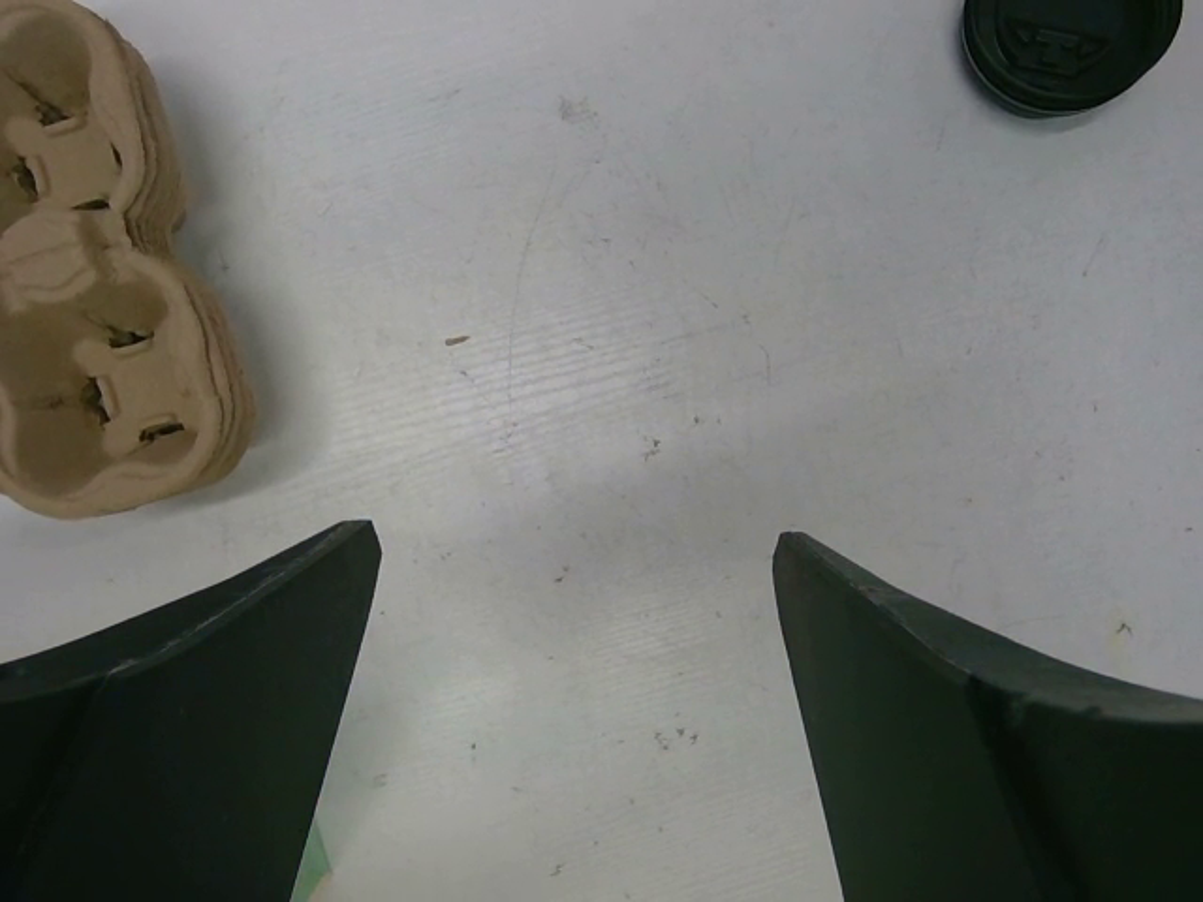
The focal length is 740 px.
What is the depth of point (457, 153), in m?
0.369
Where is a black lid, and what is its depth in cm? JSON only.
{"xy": [1055, 57], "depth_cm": 34.8}
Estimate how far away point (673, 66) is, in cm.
36.8
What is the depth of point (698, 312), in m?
0.372
